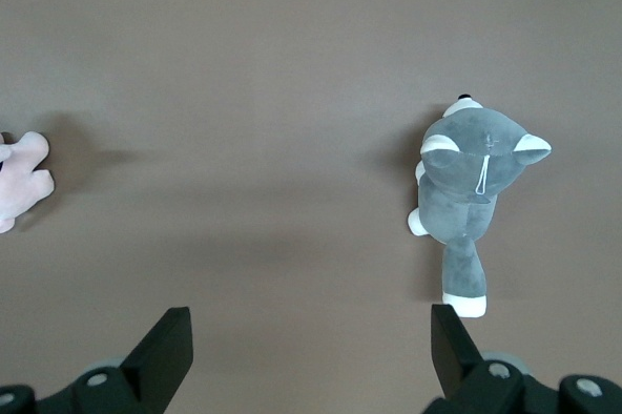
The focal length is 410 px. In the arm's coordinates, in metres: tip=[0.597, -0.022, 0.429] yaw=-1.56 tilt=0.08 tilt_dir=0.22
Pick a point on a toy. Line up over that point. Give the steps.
Toy: pixel (475, 151)
Going straight down, the gripper lands at: (333, 193)
Offset right in the image ≈ 0.156 m
Offset up in the image ≈ 0.059 m
Image right, in the arm's axes = (cos(yaw), sin(yaw)) = (cos(-1.56), sin(-1.56)) = (0.011, -1.000)
Image up, in the arm's axes = (-sin(yaw), cos(yaw)) = (1.000, 0.011)
Move = offset right * image right + offset up * image up = 0.156 * (0.011, -1.000) + 0.059 * (1.000, 0.011) = (0.061, -0.155) m
New position = tip + move = (0.597, -0.022) + (0.061, -0.155) = (0.658, -0.177) m
Length of the move = sqrt(0.061^2 + (-0.155)^2) = 0.167 m
Lined up before the move (within 0.02 m)? 0.167 >= 0.02, so no
